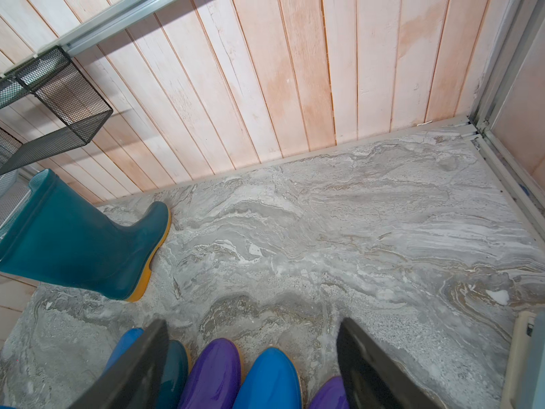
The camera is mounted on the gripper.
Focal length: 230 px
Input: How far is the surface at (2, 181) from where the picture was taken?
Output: About 57.9cm.
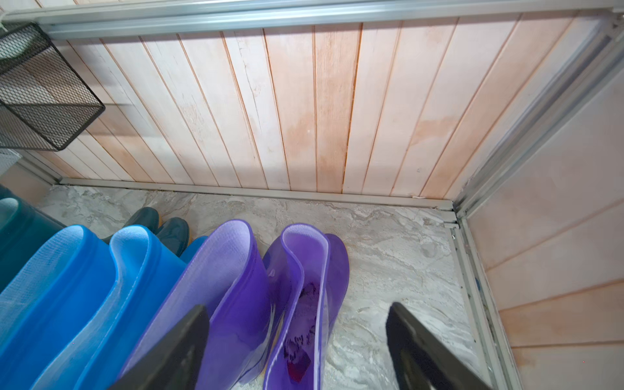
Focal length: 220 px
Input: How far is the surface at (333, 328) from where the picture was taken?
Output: About 39.4cm.
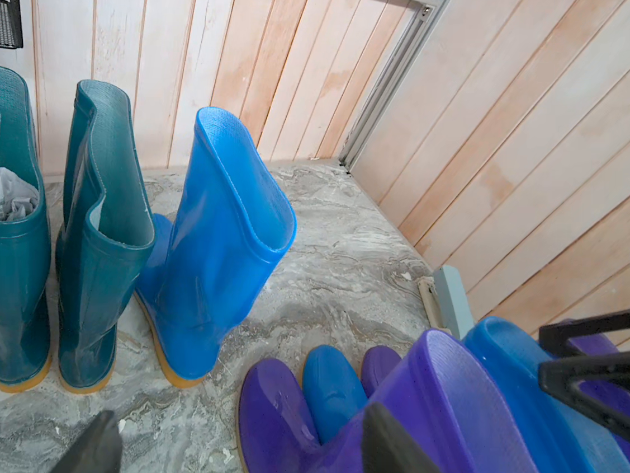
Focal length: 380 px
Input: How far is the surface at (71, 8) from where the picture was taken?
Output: About 41.7cm.
